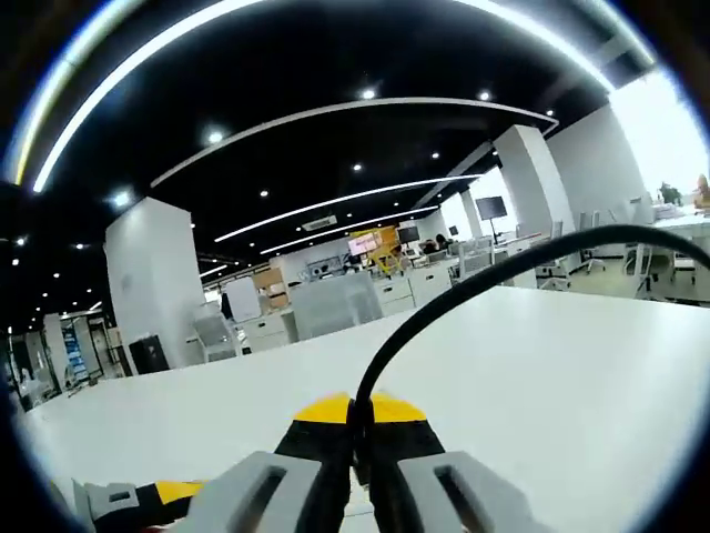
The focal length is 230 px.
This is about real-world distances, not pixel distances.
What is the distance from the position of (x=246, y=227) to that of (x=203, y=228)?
971mm

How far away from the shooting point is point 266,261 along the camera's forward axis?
487.8cm

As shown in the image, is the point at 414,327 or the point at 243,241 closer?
the point at 414,327

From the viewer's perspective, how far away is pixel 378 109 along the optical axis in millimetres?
2343

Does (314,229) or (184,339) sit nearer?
(184,339)

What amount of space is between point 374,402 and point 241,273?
539.6 cm

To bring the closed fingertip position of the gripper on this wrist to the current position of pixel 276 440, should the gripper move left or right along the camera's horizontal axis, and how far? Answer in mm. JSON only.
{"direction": "left", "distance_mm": 112}

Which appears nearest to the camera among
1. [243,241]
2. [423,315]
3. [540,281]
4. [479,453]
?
[423,315]

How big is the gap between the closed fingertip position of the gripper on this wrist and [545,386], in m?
0.211

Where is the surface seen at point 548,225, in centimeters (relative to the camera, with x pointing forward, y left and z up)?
(254.9, -281.8, 82.9)

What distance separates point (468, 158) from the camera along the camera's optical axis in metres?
4.023

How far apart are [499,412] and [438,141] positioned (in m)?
4.232

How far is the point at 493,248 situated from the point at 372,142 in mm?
2377

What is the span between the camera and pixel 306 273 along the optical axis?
4.996 meters

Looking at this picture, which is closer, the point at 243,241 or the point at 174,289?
the point at 174,289

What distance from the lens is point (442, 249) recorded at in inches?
163.36

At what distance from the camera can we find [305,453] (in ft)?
0.211

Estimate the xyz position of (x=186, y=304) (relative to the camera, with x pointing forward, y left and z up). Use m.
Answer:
(2.261, 2.051, -0.274)

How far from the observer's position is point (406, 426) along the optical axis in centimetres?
7.7

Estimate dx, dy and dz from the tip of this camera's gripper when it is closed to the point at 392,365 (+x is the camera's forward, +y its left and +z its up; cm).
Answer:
(25.3, -4.7, -8.8)

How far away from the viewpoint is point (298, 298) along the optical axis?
1.196m

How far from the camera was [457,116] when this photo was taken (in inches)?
101.44

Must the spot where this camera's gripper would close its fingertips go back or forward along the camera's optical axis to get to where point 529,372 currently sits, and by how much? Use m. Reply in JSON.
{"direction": "forward", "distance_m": 0.089}

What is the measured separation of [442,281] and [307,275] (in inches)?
134.54

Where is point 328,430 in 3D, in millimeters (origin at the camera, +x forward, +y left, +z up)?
(76, 11, -56)

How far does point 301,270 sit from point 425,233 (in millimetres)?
2976

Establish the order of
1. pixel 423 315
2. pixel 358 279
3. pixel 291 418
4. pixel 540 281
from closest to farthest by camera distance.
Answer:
pixel 423 315
pixel 291 418
pixel 358 279
pixel 540 281
